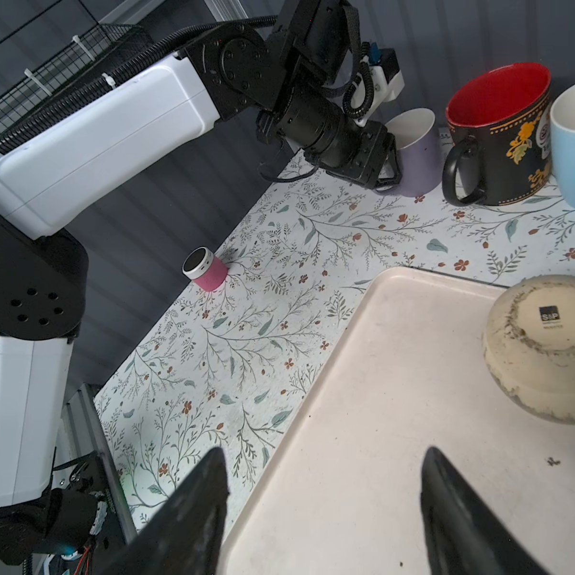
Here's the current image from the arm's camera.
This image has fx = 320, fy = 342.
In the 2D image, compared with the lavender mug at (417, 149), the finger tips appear lower.
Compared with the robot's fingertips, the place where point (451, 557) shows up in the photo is lower.
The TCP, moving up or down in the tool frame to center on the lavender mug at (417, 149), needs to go 44 mm up.
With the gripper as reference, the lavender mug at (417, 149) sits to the right.
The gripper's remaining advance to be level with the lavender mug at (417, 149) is 391 mm.
